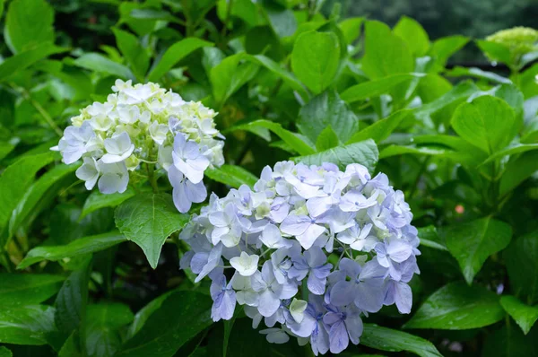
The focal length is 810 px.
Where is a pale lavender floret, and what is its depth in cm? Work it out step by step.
Pixel: (360, 285)
Edges: (331, 293), (384, 279)
Size in pixels = √((384 - 331)² + (293 - 279)²) = 55 px
Real size ≈ 3.5 cm
Depth = focal length × real size / size in pixels = 810 × 3.5 / 55 = 51.5 cm
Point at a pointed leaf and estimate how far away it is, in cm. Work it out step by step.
Pixel: (457, 309)
Edges: (403, 325), (498, 303)
Size in pixels = √((498 - 403)² + (325 - 303)²) = 98 px
Real size ≈ 7.9 cm
Depth = focal length × real size / size in pixels = 810 × 7.9 / 98 = 65.3 cm
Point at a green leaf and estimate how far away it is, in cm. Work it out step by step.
Pixel: (72, 248)
Edges: (17, 266), (124, 237)
Size in pixels = √((124 - 17)² + (266 - 237)²) = 111 px
Real size ≈ 8.1 cm
Depth = focal length × real size / size in pixels = 810 × 8.1 / 111 = 59.1 cm
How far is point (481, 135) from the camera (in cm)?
65.6
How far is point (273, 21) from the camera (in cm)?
80.8
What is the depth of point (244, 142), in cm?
83.5
